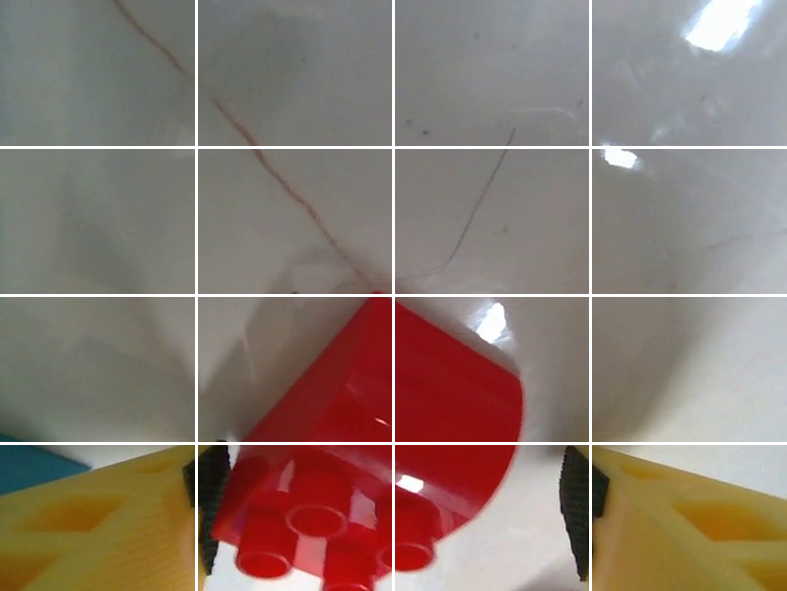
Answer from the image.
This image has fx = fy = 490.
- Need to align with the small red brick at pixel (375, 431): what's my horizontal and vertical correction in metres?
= left: 0.003; up: 0.025
